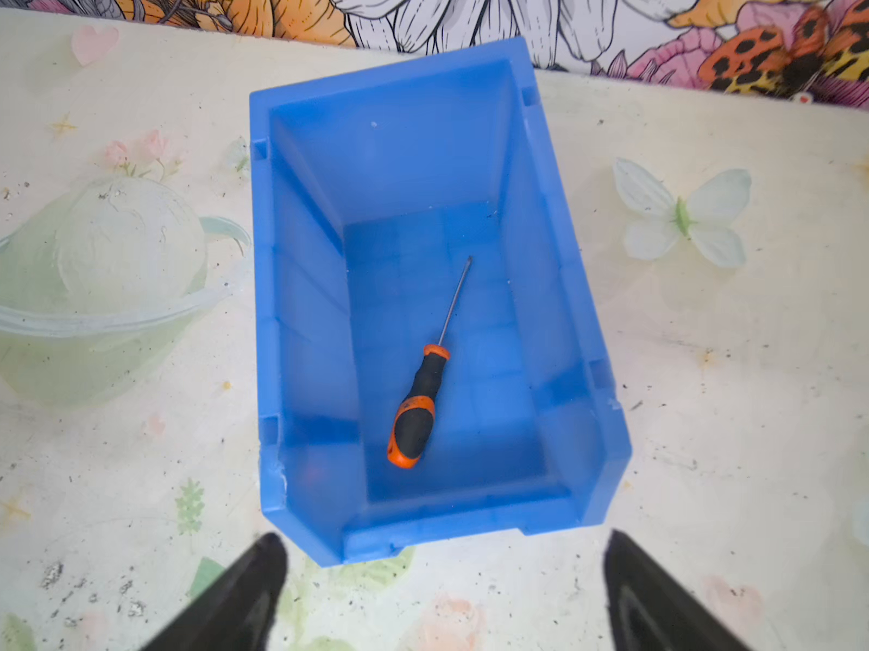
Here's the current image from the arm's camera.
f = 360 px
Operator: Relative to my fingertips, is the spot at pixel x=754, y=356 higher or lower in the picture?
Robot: higher
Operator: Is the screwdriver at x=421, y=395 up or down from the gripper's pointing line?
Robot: down
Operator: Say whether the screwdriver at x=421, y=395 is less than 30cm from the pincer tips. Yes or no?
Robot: yes
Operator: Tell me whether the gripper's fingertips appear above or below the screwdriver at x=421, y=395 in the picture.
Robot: below
